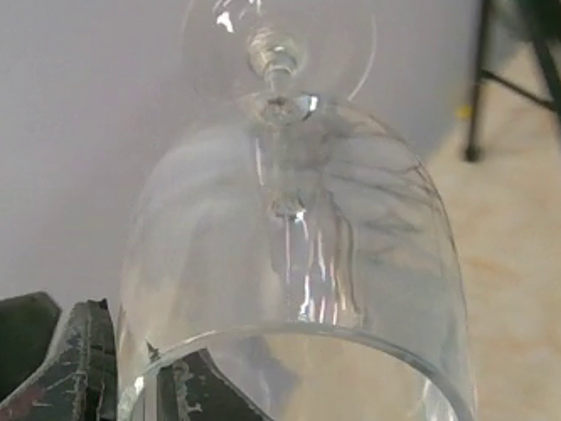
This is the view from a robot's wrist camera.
What's the camera's distance to the surface at (302, 354)? I need it in cm.
Answer:
14.7 cm
Measured from the camera, is the surface at (487, 135) farther than the surface at (110, 405)?
Answer:
yes
Tell me the distance from the camera to the surface at (69, 120). I need it in cm.
Answer:
67.7 cm
